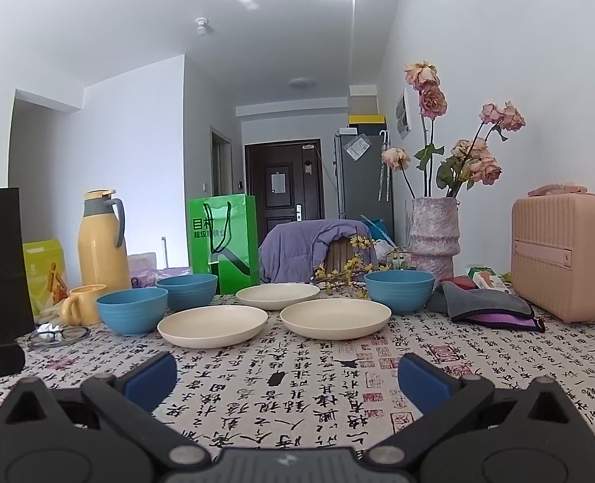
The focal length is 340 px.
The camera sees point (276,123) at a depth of 5.17m.
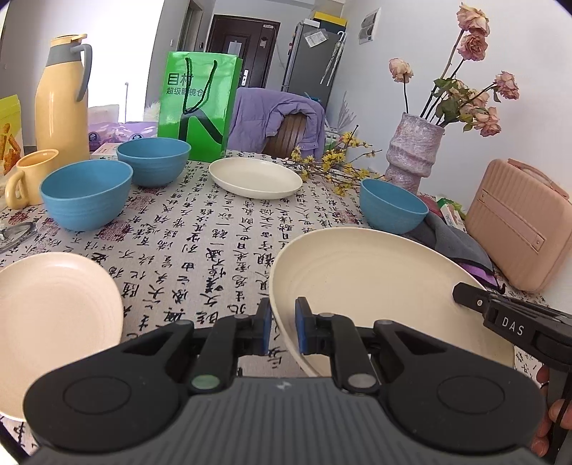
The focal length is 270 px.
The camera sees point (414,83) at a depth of 1.18m.
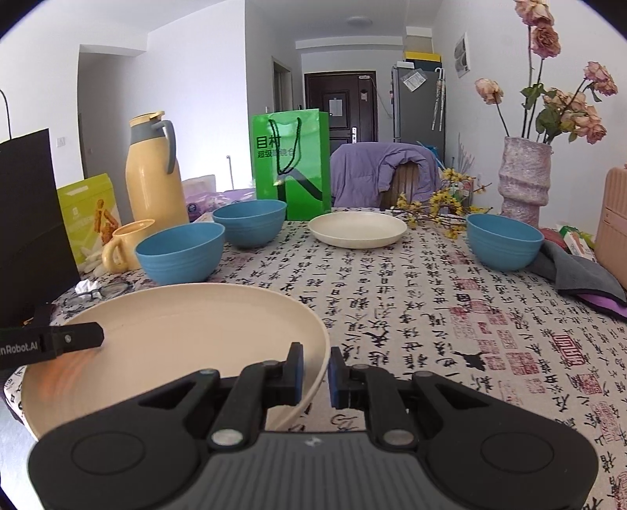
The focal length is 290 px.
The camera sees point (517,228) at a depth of 0.45m.
